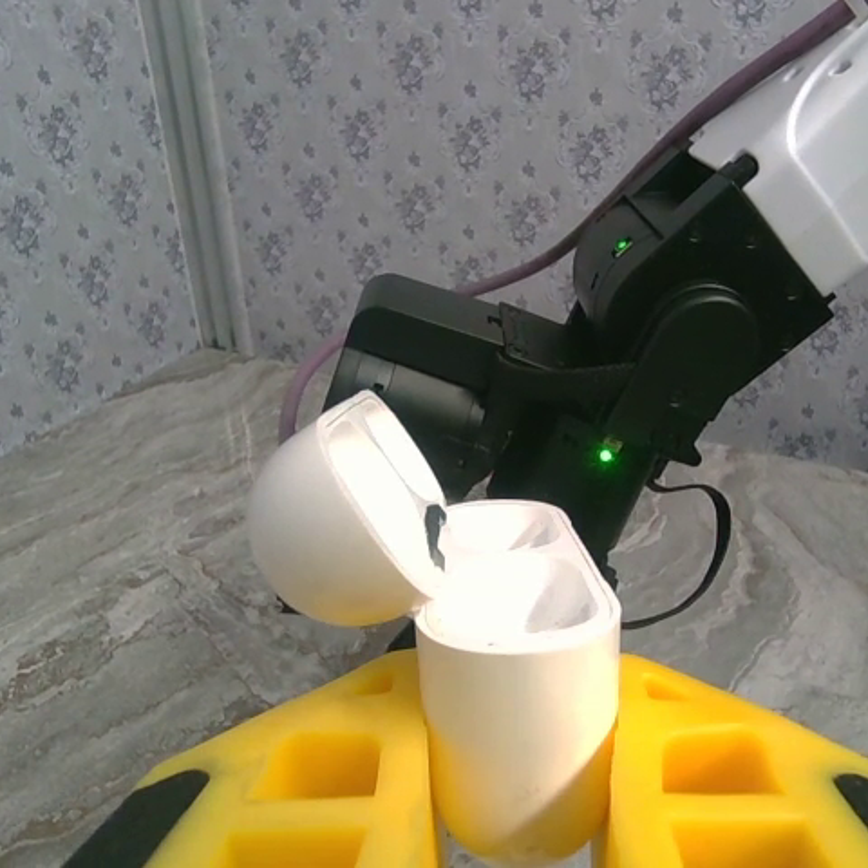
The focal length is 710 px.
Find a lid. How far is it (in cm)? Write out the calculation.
Location: (348, 505)
Edges: (292, 438), (408, 613)
Span in pixels = √((408 - 292)² + (613 - 438)²) = 210 px
True span ≈ 2.3 cm
Distance from the camera = focal length · true span / span in pixels = 710 · 2.3 / 210 = 7.8 cm
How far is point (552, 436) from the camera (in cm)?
22.0
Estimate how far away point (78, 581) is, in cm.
45.7
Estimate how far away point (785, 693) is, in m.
0.400
